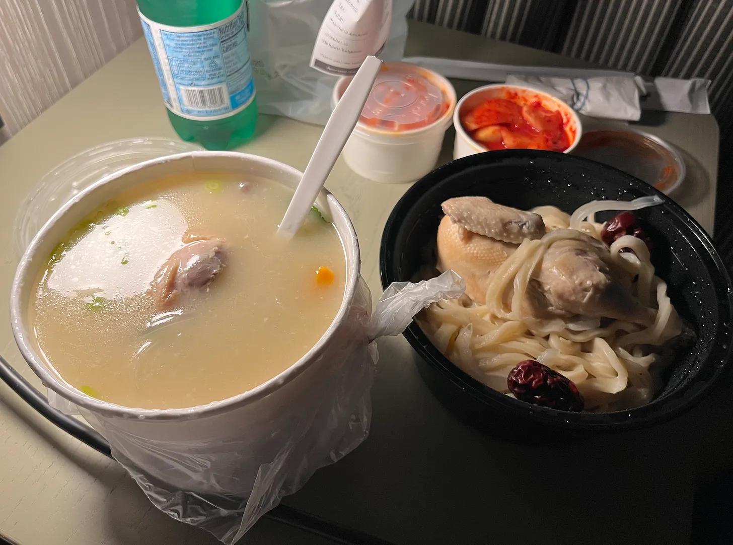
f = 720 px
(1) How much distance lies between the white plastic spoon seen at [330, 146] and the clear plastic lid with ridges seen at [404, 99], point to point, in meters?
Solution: 0.210 meters
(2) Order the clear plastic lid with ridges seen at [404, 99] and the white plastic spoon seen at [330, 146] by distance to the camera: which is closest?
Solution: the white plastic spoon
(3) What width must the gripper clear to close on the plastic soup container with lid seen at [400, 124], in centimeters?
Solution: 9.2 centimeters
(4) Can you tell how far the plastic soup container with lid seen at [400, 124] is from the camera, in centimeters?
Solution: 53.5 centimeters
